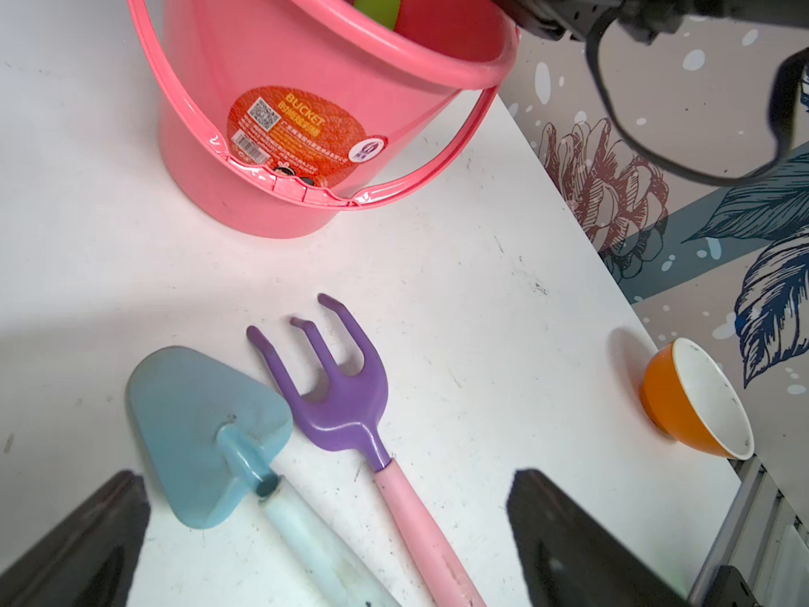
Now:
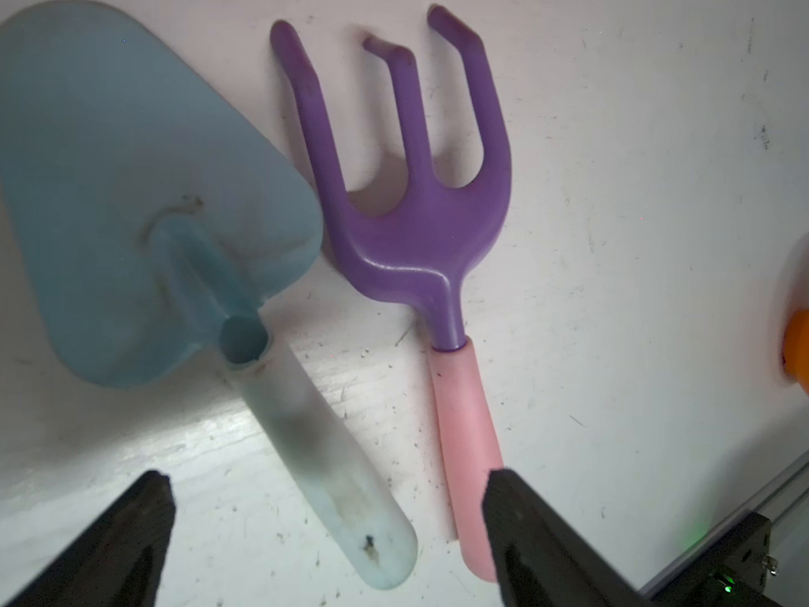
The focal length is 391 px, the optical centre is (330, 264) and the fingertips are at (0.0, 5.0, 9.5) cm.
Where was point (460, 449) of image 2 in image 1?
[417, 545]
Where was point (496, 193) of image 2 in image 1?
[378, 372]
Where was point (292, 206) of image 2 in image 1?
[276, 407]
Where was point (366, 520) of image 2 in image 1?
[361, 588]
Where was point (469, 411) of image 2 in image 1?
[412, 512]
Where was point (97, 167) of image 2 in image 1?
[187, 415]
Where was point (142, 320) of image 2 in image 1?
[218, 482]
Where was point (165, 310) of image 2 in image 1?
[228, 474]
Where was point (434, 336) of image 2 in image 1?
[372, 464]
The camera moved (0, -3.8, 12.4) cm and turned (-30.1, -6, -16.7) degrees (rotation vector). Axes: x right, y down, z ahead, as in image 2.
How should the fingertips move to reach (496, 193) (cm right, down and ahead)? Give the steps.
In image 1: (378, 372)
Lens distortion: small
Without the rotation = (378, 372) rotated by (30.1, 6, 16.7) degrees = (417, 180)
Shift in x = 417 − 496 = -79 px
Pixels from centre = 417 − 330 = 87 px
Depth = (focal length × move right − pixels from centre × move ahead) ÷ shift = (391 × 0 − 87 × 12.4) ÷ (-79) = (0 − 1078.8) ÷ (-79) = -1078.8 ÷ (-79) = 13.7 cm
Right of the camera ≈ 5.9 cm
Down from the camera ≈ -2.3 cm
Offset = (right, down, depth) − fingertips = (5.9, -2.3, 13.7) − (0.0, 5.0, 9.5) = (5.9, -7.3, 4.2) cm
Is that point where the fingertips would close? no
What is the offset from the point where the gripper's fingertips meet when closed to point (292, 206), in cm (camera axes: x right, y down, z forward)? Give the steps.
In image 1: (276, 407)
Lens distortion: small, but non-square pixels can throw off triangulation
Depth by eye ≈ 10.6 cm
Right of the camera = (x − centre x) × depth ÷ focal length = (292 − 330) × 10.6 ÷ 391 = -1.0 cm
Down from the camera = (y − centre y) × depth ÷ focal length = (206 − 264) × 10.6 ÷ 391 = -1.6 cm
Offset = (right, down, depth) − fingertips = (-1.0, -1.6, 10.6) − (0.0, 5.0, 9.5) = (-1.0, -6.6, 1.1) cm
Is that point where the fingertips would close? no
